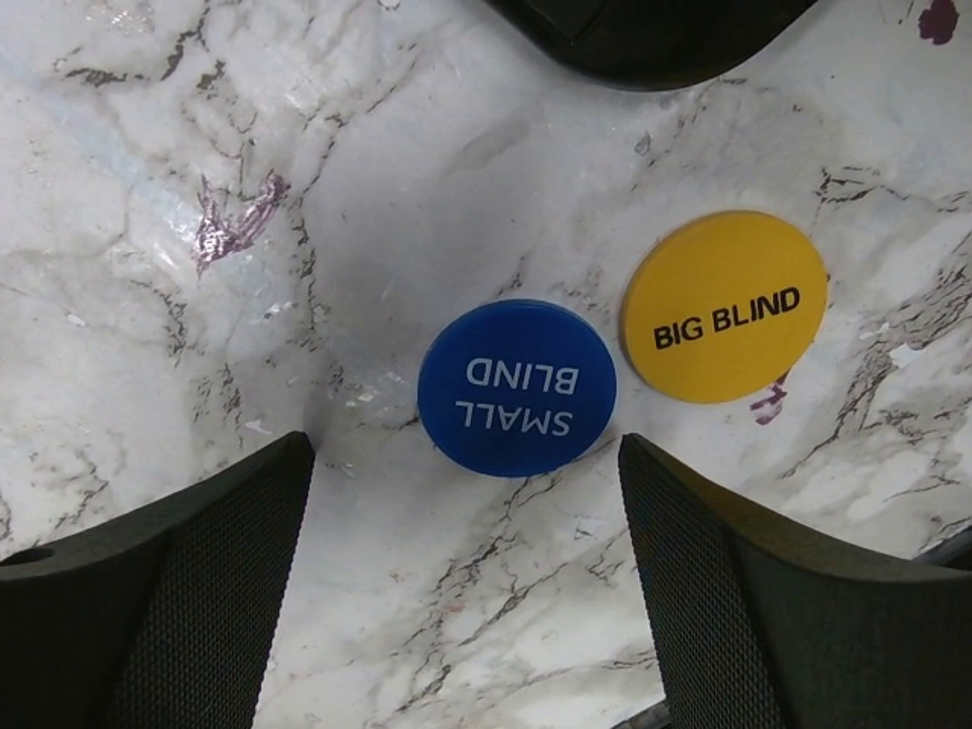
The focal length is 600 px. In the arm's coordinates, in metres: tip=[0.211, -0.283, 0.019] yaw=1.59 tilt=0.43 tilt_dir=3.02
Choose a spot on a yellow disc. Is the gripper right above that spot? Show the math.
Yellow disc: at (726, 299)
Going straight down, the gripper lands at: (463, 443)
Offset right in the image ≈ 0.061 m
Offset up in the image ≈ 0.037 m
Image right, in the arm's axes = (cos(yaw), sin(yaw)) = (cos(1.59), sin(1.59)) = (-0.019, 1.000)
Image up, in the arm's axes = (-sin(yaw), cos(yaw)) = (-1.000, -0.019)
Move = offset right × image right + offset up × image up = 0.061 × (-0.019, 1.000) + 0.037 × (-1.000, -0.019) = (-0.038, 0.060) m
Goal = tip + move = (0.211, -0.283) + (-0.038, 0.060) = (0.173, -0.223) m
Distance to move = √((-0.038)² + 0.060²) = 0.071 m
Lined up (within 0.02 m)? 0.071 ≥ 0.02, so no
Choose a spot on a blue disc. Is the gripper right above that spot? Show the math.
Blue disc: at (518, 380)
Going straight down, the gripper lands at: (463, 443)
Offset right in the image ≈ 0.013 m
Offset up in the image ≈ 0.018 m
Image right, in the arm's axes = (cos(yaw), sin(yaw)) = (cos(1.59), sin(1.59)) = (-0.019, 1.000)
Image up, in the arm's axes = (-sin(yaw), cos(yaw)) = (-1.000, -0.019)
Move = offset right × image right + offset up × image up = 0.013 × (-0.019, 1.000) + 0.018 × (-1.000, -0.019) = (-0.018, 0.013) m
Goal = tip + move = (0.211, -0.283) + (-0.018, 0.013) = (0.193, -0.270) m
Distance to move = √((-0.018)² + 0.013²) = 0.022 m
Lined up (within 0.02 m)? 0.022 ≥ 0.02, so no
